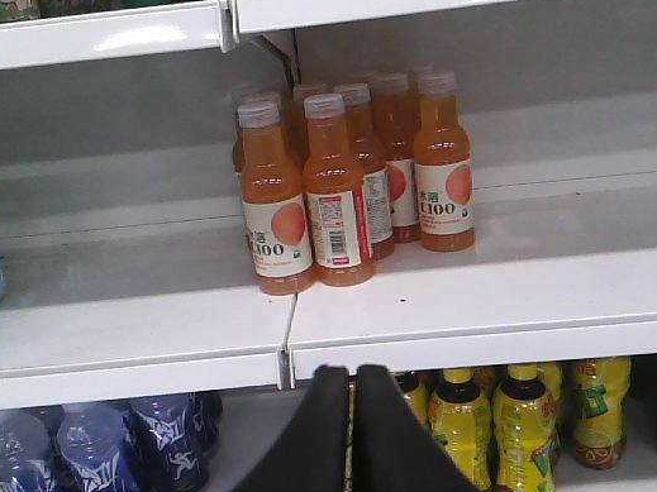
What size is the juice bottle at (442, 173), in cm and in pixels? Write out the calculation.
True size ≈ 19.9 cm
Edges: (436, 72), (448, 251)
Size in pixels = √((448 - 436)² + (251 - 72)²) = 179 px
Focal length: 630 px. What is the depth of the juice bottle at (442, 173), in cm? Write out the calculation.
Distance from the camera = focal length · true size / size in pixels = 630 · 19.9 / 179 = 70.0 cm
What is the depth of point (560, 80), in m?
0.806
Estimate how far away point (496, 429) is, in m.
0.694
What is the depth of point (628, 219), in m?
0.748
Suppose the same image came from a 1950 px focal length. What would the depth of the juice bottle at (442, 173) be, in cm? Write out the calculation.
Distance from the camera = focal length · true size / size in pixels = 1950 · 19.9 / 179 = 216.8 cm
